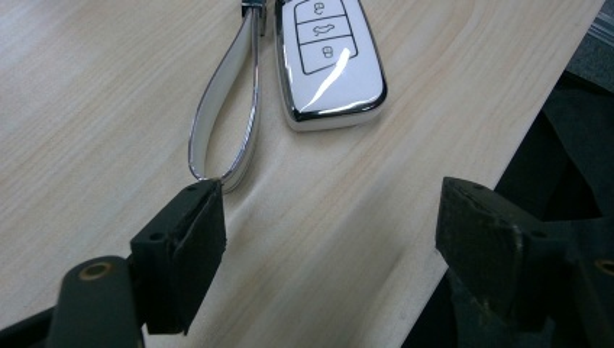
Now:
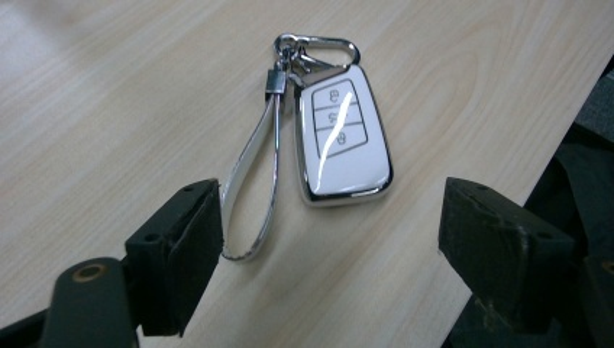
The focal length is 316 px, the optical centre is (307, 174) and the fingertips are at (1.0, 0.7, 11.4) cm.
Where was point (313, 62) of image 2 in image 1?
out of view
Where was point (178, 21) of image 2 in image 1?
out of view
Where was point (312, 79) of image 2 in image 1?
out of view
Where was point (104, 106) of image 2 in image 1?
[60, 32]
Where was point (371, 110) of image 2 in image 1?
[360, 22]
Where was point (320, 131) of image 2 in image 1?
[304, 45]
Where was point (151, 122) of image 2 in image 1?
[115, 49]
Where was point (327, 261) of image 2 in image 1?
[317, 189]
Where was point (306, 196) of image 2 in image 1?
[290, 117]
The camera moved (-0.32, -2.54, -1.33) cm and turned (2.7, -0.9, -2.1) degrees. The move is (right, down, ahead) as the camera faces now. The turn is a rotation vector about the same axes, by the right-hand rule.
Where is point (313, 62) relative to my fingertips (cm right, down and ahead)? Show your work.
In image 1: out of view, so can't triangulate
Estimated depth ≈ 16.4 cm
Right of the camera = (x − centre x) × depth ÷ focal length = (313 − 307) × 16.4 ÷ 316 = 0.3 cm
Down from the camera = (y − centre y) × depth ÷ focal length = (62 − 174) × 16.4 ÷ 316 = -5.8 cm
From the fingertips = (right, down, depth) − fingertips = (0.3, -5.8, 16.4) − (1.0, 0.7, 11.4) = (-0.7, -6.5, 5.0) cm
Would the fingertips close on that exact spot? no
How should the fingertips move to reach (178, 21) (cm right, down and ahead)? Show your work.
In image 1: out of view, so can't triangulate
Estimated depth ≈ 17.3 cm
Right of the camera = (x − centre x) × depth ÷ focal length = (178 − 307) × 17.3 ÷ 316 = -7.1 cm
Down from the camera = (y − centre y) × depth ÷ focal length = (21 − 174) × 17.3 ÷ 316 = -8.4 cm
From the fingertips = (right, down, depth) − fingertips = (-7.1, -8.4, 17.3) − (1.0, 0.7, 11.4) = (-8.1, -9.1, 5.9) cm
Would the fingertips close on that exact spot? no
